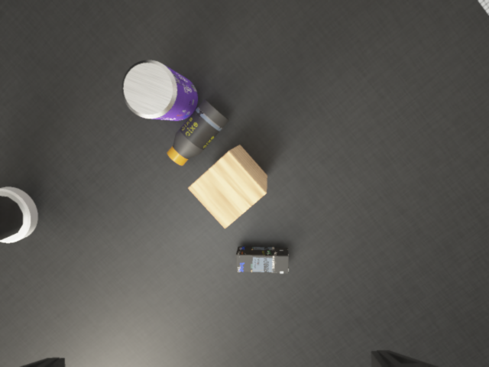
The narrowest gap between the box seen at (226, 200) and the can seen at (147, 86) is 82 mm.
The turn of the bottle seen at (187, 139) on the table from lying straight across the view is 48°.
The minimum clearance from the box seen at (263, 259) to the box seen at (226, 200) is 73 mm.
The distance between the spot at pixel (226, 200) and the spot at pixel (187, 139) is 134 mm.
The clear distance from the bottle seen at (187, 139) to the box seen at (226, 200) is 29 mm.
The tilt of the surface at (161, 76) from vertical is 90°.
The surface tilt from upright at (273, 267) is 90°.
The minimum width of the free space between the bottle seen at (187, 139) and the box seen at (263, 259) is 155 mm.
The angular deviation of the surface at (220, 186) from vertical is 90°.
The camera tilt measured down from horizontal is 80°.
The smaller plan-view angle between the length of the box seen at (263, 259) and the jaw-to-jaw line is 2°.
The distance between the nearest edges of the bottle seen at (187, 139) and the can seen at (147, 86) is 4 mm.
